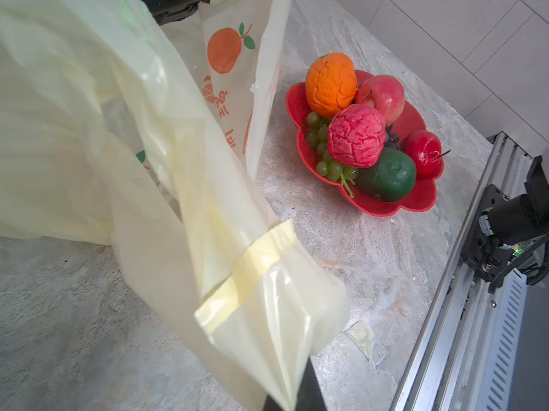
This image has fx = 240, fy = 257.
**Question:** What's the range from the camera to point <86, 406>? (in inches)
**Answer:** 7.5

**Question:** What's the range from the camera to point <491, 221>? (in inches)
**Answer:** 14.5

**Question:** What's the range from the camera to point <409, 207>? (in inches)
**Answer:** 12.2

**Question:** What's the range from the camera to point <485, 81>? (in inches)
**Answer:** 21.3

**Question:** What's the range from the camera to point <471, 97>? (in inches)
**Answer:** 22.5

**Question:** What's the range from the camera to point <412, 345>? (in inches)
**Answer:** 10.9

